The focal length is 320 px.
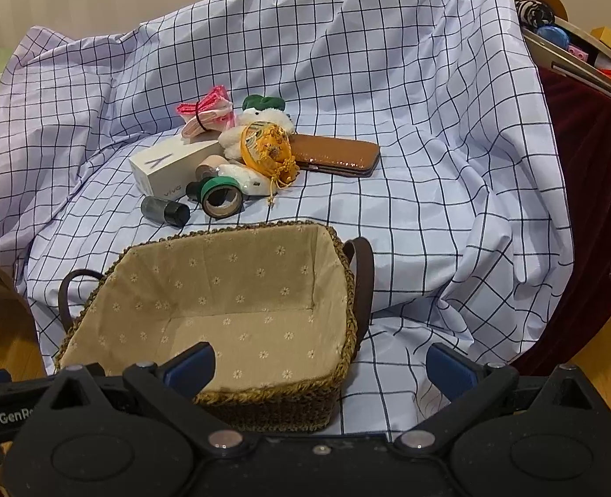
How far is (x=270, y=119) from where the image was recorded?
458 millimetres

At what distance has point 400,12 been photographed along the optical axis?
0.46m

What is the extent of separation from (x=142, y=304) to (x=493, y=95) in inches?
19.25

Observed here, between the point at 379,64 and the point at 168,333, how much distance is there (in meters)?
0.55

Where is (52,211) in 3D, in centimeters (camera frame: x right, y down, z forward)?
(-44.1, -7.0, 44.4)

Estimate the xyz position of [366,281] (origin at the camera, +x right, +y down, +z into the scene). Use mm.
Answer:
(43, 23, 231)

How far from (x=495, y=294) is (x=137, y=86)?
0.72 m

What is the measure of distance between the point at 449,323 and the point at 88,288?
0.44 m

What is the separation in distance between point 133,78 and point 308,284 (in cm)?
58.9

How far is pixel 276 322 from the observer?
13.46 inches

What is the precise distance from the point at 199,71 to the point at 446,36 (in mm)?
478

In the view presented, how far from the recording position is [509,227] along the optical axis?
30.5 centimetres

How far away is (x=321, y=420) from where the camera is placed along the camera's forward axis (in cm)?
22.3

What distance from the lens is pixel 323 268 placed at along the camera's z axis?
312 mm

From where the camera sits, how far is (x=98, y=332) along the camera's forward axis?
25.8 centimetres

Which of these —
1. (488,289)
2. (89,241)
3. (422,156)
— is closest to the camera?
(488,289)

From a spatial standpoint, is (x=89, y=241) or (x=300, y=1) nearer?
(x=89, y=241)

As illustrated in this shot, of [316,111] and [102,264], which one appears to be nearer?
[102,264]

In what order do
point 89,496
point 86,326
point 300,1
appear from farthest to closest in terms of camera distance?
point 300,1, point 86,326, point 89,496

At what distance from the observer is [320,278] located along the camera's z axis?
0.32 meters

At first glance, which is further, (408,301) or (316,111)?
(316,111)

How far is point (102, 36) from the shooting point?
1.661 feet

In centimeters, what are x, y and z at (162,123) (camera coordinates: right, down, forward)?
(-30.9, -26.9, 62.5)
